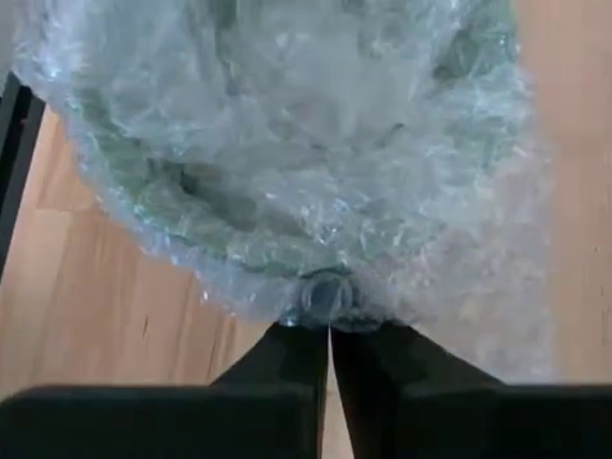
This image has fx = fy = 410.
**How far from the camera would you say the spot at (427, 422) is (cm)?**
about 4.9 cm

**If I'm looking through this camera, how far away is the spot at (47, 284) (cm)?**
about 16.2 cm

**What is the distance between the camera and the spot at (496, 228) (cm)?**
about 17.8 cm

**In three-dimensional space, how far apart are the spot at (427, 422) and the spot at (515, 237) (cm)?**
about 14.9 cm

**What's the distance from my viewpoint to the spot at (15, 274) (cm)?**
about 16.2 cm

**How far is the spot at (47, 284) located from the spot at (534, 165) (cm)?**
about 21.2 cm

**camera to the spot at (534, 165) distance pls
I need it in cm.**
about 18.5 cm

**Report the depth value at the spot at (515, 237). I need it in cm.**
about 17.7 cm

